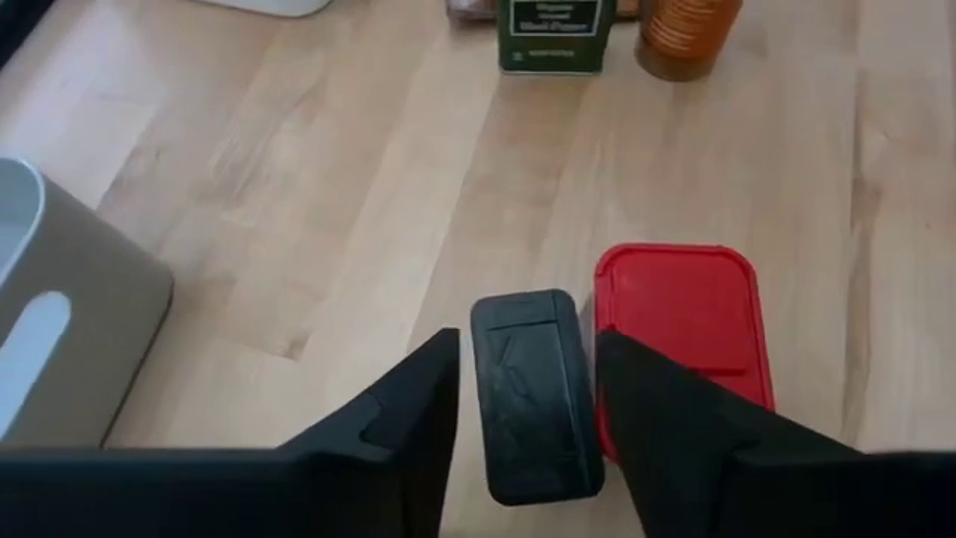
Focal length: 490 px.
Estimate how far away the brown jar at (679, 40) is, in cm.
24.2
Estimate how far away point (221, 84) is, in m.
0.28
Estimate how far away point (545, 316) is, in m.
0.14
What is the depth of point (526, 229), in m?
0.24
